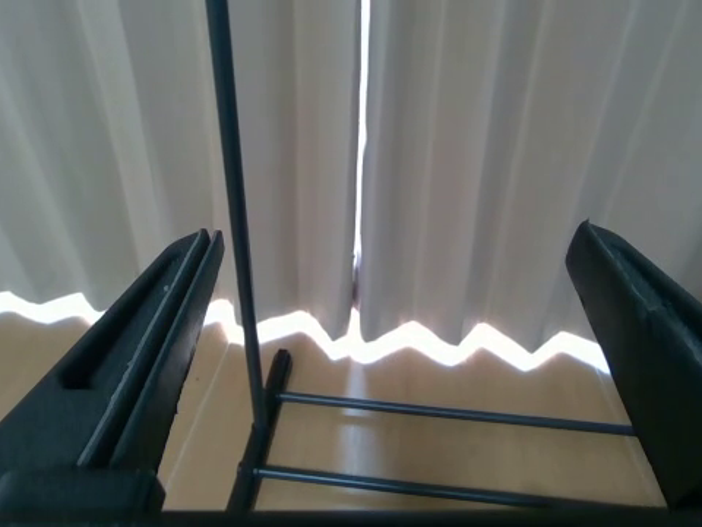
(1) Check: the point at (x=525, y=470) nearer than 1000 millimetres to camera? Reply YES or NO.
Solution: YES
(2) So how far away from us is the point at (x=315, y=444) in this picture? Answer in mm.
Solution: 860 millimetres
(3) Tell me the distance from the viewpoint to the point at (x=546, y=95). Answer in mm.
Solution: 767 millimetres
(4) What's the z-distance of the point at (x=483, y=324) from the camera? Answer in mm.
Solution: 1058 millimetres
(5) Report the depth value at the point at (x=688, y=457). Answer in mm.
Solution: 125 millimetres
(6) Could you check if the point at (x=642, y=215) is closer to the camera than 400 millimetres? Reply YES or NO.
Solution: NO
